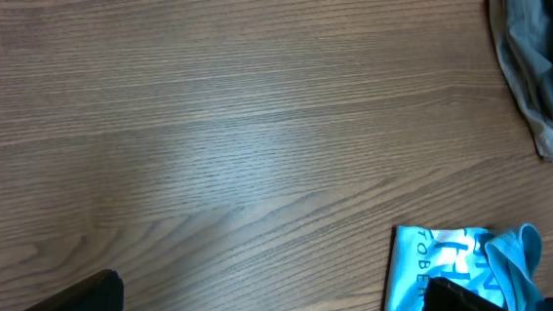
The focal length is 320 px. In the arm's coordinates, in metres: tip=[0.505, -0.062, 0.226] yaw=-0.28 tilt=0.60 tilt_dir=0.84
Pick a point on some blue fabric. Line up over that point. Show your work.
Blue fabric: at (487, 261)
Where the gripper would land: (206, 227)
Gap right in the image ~ 0.330 m
Gap up in the image ~ -0.044 m
Image right, in the arm's axes = (cos(yaw), sin(yaw)) = (cos(-0.28), sin(-0.28)) = (0.961, -0.276)
Image up, in the arm's axes = (-sin(yaw), cos(yaw)) = (0.276, 0.961)
Move = gap right * image right + gap up * image up = 0.330 * (0.961, -0.276) + (-0.044) * (0.276, 0.961) = (0.305, -0.133) m
New position = tip + move = (0.505, -0.062) + (0.305, -0.133) = (0.810, -0.195) m
Distance to move = sqrt(0.305**2 + (-0.133)**2) = 0.333 m
Lined up already (within 0.02 m)? 0.333 >= 0.02, so no
